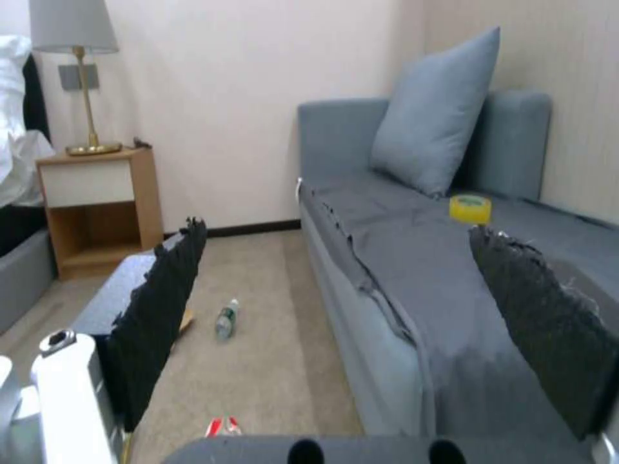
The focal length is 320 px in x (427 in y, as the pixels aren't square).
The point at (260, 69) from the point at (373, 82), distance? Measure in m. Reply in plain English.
Just about 0.67 m.
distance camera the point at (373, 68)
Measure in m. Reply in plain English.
About 1.86 m.
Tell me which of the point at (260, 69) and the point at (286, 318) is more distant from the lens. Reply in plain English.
My answer is the point at (260, 69).
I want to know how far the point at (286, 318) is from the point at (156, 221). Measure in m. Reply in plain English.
~0.99 m
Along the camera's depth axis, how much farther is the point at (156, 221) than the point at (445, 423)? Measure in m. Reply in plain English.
The point at (156, 221) is farther by 1.28 m.
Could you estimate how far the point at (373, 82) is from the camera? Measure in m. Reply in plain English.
Roughly 1.88 m.
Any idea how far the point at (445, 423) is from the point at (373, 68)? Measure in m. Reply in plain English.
~1.70 m
